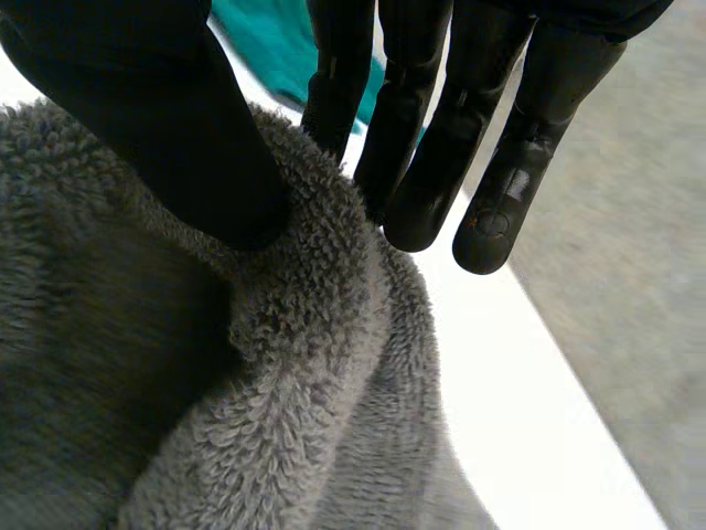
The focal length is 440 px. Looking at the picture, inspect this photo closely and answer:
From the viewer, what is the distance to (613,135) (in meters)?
0.659

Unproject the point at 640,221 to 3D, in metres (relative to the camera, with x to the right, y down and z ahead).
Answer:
(0.410, -0.056, 0.607)

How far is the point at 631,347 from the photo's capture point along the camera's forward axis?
22.76 inches

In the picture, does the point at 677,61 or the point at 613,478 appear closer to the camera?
the point at 613,478

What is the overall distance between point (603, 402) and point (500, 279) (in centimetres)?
21.2

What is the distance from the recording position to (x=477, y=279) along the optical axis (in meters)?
0.540

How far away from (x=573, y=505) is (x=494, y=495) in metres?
0.127

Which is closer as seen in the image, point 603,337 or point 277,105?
point 277,105

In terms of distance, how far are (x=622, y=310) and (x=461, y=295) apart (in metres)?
0.291

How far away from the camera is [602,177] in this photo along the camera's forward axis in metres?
0.656

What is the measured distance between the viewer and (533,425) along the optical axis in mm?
398

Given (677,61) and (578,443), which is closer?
(578,443)

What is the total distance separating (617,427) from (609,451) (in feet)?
0.190

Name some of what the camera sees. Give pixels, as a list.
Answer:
- grey towel [287,375]

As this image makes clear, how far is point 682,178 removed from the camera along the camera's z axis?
0.584 meters

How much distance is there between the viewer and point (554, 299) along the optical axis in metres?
0.662

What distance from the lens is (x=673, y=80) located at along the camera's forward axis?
0.620 meters

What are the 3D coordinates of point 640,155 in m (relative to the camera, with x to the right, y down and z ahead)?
(0.424, -0.155, 0.627)
